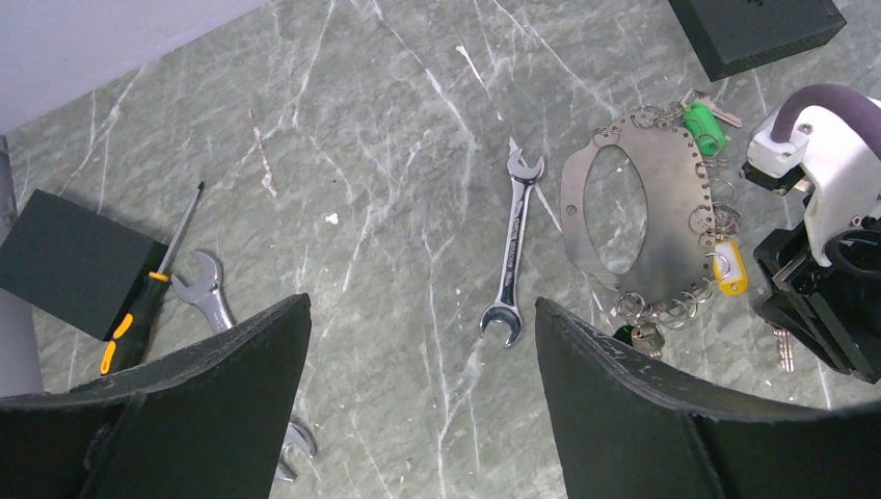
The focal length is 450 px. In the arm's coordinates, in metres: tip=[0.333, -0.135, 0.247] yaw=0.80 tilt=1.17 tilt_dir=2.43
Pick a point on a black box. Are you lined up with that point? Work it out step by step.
Black box: pixel (78, 260)
Where the gripper would land if lowered vertically: (473, 351)
Offset right in the picture: about -0.373 m
Offset up in the picture: about 0.083 m
Picture right, in the arm's axes = (cos(yaw), sin(yaw)) = (cos(0.80), sin(0.80)) = (0.697, 0.717)
Picture up, in the arm's axes = (-sin(yaw), cos(yaw)) = (-0.717, 0.697)
Move = offset right * picture right + offset up * picture up = -0.373 * (0.697, 0.717) + 0.083 * (-0.717, 0.697) = (-0.319, -0.210) m
Goal = tip + move = (0.333, -0.135) + (-0.319, -0.210) = (0.014, -0.345) m
Distance to move = sqrt((-0.319)^2 + (-0.210)^2) = 0.382 m
Lined up (within 0.02 m)? 0.382 >= 0.02, so no
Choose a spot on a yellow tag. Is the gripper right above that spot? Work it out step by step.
Yellow tag: pixel (726, 265)
Where the gripper would land if lowered vertically: (473, 351)
Offset right in the picture: about 0.201 m
Offset up in the picture: about 0.066 m
Picture right, in the arm's axes = (cos(yaw), sin(yaw)) = (cos(0.80), sin(0.80)) = (0.697, 0.717)
Picture up, in the arm's axes = (-sin(yaw), cos(yaw)) = (-0.717, 0.697)
Move = offset right * picture right + offset up * picture up = 0.201 * (0.697, 0.717) + 0.066 * (-0.717, 0.697) = (0.093, 0.190) m
Goal = tip + move = (0.333, -0.135) + (0.093, 0.190) = (0.426, 0.055) m
Distance to move = sqrt(0.093^2 + 0.190^2) = 0.212 m
Lined up (within 0.02 m)? 0.212 >= 0.02, so no
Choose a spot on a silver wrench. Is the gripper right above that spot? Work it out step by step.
Silver wrench: pixel (503, 312)
Where the gripper would land if lowered vertically: (473, 351)
Offset right in the picture: about 0.025 m
Offset up in the picture: about 0.031 m
Picture right, in the arm's axes = (cos(yaw), sin(yaw)) = (cos(0.80), sin(0.80)) = (0.697, 0.717)
Picture up, in the arm's axes = (-sin(yaw), cos(yaw)) = (-0.717, 0.697)
Move = offset right * picture right + offset up * picture up = 0.025 * (0.697, 0.717) + 0.031 * (-0.717, 0.697) = (-0.005, 0.040) m
Goal = tip + move = (0.333, -0.135) + (-0.005, 0.040) = (0.328, -0.095) m
Distance to move = sqrt((-0.005)^2 + 0.040^2) = 0.040 m
Lined up (within 0.02 m)? 0.040 >= 0.02, so no
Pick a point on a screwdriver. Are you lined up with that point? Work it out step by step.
Screwdriver: pixel (127, 347)
Where the gripper would land if lowered vertically: (473, 351)
Offset right in the picture: about -0.308 m
Offset up in the picture: about 0.002 m
Picture right, in the arm's axes = (cos(yaw), sin(yaw)) = (cos(0.80), sin(0.80)) = (0.697, 0.717)
Picture up, in the arm's axes = (-sin(yaw), cos(yaw)) = (-0.717, 0.697)
Move = offset right * picture right + offset up * picture up = -0.308 * (0.697, 0.717) + 0.002 * (-0.717, 0.697) = (-0.216, -0.219) m
Goal = tip + move = (0.333, -0.135) + (-0.216, -0.219) = (0.117, -0.354) m
Distance to move = sqrt((-0.216)^2 + (-0.219)^2) = 0.308 m
Lined up (within 0.02 m)? 0.308 >= 0.02, so no
